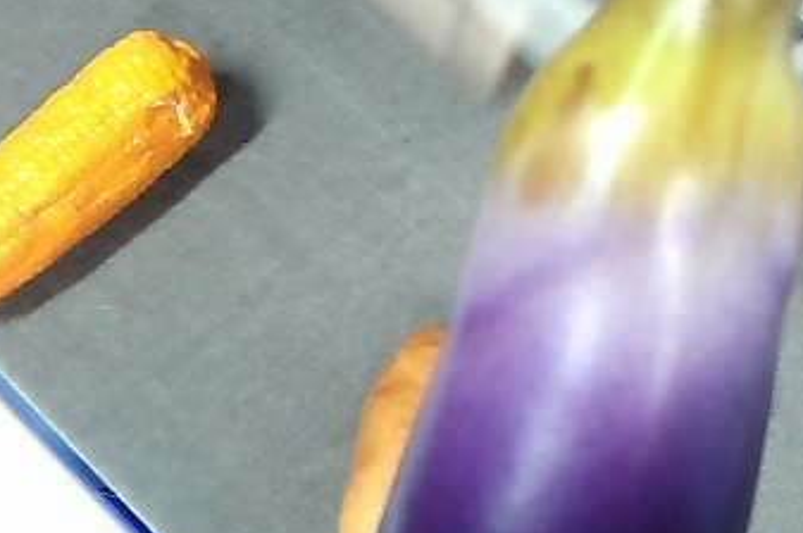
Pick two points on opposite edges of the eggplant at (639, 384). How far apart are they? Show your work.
True span ~ 3.2 cm
Edge pixels: (444, 353), (768, 405)
Span in the image = sqrt((768 - 444)**2 + (405 - 353)**2) = 328 px
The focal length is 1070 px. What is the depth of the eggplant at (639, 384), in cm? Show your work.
Depth = focal length * true span / span in the image = 1070 * 3.2 / 328 = 10.4 cm
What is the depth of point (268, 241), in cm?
41.5
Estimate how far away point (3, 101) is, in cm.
43.2
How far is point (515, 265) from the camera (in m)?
0.100
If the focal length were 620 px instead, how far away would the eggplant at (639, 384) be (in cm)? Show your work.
Depth = focal length * true span / span in the image = 620 * 3.2 / 328 = 6.0 cm
